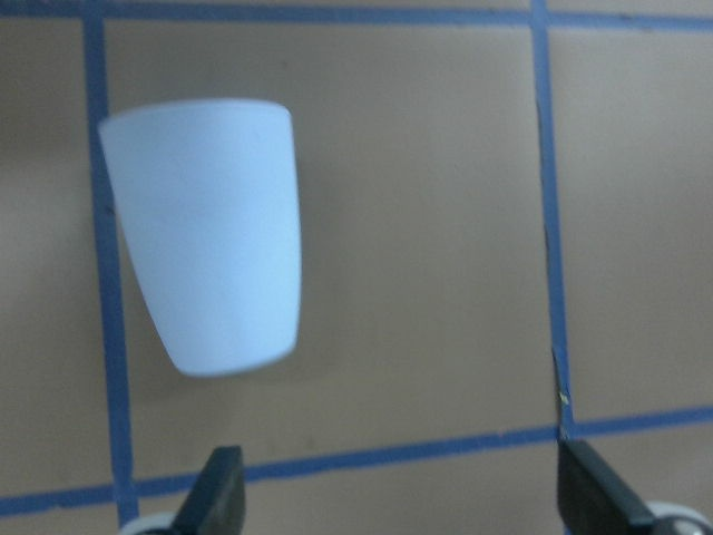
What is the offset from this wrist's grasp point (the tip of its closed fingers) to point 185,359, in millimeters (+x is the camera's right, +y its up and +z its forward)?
(-89, 18, 67)

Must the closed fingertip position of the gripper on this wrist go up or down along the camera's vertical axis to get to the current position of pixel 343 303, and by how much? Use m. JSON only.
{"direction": "up", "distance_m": 0.039}

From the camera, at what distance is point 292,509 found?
0.269 metres

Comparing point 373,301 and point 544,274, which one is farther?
point 544,274

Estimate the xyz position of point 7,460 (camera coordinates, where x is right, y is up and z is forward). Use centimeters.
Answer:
(-17.1, -9.4, 24.5)

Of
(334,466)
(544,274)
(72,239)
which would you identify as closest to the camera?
(72,239)

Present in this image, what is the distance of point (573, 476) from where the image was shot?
0.135 metres

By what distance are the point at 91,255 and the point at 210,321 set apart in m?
0.081

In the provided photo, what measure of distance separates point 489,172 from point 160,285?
18.1 centimetres

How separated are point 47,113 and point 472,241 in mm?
225

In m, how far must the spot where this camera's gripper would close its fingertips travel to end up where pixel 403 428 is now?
0.124

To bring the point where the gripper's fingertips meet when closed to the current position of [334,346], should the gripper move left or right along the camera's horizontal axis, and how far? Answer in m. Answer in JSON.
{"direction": "left", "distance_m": 0.026}

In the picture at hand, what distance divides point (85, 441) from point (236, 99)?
18.6 centimetres

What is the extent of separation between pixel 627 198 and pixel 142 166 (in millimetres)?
266

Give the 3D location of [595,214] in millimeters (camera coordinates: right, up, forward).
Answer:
(136, 29, 302)

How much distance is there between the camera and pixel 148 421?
0.256 metres

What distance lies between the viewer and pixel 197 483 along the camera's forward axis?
0.407ft

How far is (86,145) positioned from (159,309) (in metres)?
0.095

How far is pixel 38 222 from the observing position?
0.812ft

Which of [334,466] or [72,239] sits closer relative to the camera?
[72,239]

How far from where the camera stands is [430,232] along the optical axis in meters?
0.281

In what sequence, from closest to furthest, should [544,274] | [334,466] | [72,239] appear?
[72,239] → [334,466] → [544,274]

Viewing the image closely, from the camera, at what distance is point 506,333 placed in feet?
0.955

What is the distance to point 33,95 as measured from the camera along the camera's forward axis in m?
0.247

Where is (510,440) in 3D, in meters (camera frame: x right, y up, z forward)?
(0.084, -0.101, 0.293)

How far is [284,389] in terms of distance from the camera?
268 millimetres

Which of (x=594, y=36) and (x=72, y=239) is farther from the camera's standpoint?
(x=594, y=36)
